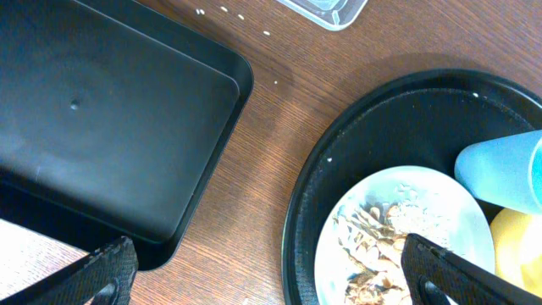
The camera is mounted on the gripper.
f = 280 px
Query: The shallow black tray at (124, 90) on the left side of the tool? (Y/N)
Result: Y.
Query: Left or right: where is the blue cup at (500, 163) relative to the jaws?
Result: Right.
Query: how far till the fingertips are even with the shallow black tray at (124, 90)
Give it in centimetres.
Result: 17.4 cm.
Query: Ignoring left-right and up-down, how far ahead of the fingers along the gripper's pointing direction is the blue cup at (500, 163)? Give it in centimetres.
Result: 13.6 cm.
